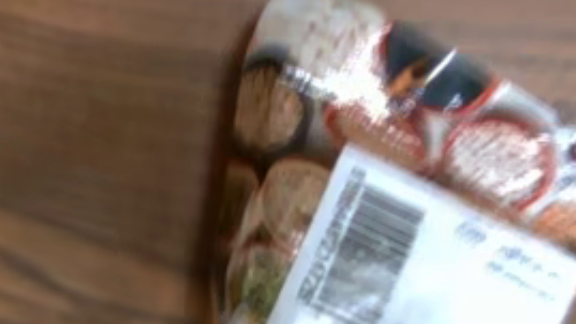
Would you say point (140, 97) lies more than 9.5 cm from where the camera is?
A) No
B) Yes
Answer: B
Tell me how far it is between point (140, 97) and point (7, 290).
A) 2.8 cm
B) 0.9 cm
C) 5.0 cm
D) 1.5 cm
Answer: C
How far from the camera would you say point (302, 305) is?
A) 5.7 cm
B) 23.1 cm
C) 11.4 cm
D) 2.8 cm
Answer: C
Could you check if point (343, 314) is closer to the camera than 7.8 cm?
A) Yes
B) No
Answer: B
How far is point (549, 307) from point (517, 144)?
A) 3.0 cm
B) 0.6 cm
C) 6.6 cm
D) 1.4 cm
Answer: A
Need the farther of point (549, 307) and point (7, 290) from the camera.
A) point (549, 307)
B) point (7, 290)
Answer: B
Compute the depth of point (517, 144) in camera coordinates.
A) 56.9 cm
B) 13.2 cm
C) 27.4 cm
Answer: B
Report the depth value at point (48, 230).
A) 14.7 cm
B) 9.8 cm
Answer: A
